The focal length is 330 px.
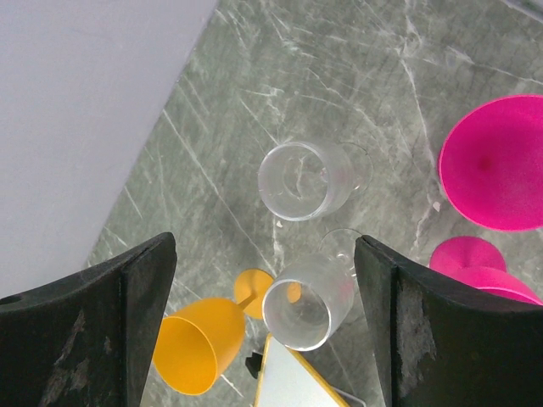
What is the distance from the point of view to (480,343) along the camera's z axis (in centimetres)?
6.3

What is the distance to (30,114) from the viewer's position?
13.83 inches

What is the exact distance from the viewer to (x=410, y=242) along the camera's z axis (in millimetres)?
385

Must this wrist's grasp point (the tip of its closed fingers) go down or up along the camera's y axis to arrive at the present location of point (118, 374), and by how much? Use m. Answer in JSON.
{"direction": "down", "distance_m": 0.033}

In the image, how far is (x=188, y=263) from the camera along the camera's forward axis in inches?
20.45

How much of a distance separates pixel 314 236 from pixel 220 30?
30.6 cm

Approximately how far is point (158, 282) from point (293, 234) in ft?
1.06

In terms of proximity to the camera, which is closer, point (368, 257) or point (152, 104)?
point (368, 257)

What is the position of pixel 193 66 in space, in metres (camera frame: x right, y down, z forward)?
(-0.121, -0.193, 0.475)

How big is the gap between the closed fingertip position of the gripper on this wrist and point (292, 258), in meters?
0.30

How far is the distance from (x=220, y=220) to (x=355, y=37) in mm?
296

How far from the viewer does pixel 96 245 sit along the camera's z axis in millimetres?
601

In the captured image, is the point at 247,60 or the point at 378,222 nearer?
the point at 378,222

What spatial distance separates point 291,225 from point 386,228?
0.12m

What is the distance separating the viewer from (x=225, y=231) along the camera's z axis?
19.12 inches

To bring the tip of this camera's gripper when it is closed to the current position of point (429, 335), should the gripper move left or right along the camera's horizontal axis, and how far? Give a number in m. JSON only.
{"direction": "right", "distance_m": 0.041}

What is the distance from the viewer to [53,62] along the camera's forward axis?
332 mm

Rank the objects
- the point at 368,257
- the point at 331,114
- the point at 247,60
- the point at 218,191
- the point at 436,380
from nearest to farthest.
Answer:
the point at 436,380
the point at 368,257
the point at 331,114
the point at 247,60
the point at 218,191

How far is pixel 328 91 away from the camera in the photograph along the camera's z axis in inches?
15.87

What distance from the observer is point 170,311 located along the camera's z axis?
21.56 inches

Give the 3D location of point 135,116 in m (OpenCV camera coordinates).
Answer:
(-0.204, -0.121, 0.475)

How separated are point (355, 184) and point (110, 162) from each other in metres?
0.36

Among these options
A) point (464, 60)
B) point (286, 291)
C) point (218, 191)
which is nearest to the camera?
point (286, 291)

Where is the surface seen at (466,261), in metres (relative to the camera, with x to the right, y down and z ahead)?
(0.204, 0.066, 0.359)

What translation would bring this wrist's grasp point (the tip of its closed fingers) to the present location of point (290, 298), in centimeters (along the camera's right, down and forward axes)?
(1.4, 6.6, 13.5)

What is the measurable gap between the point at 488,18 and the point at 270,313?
0.36m

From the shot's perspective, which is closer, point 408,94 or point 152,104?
point 408,94
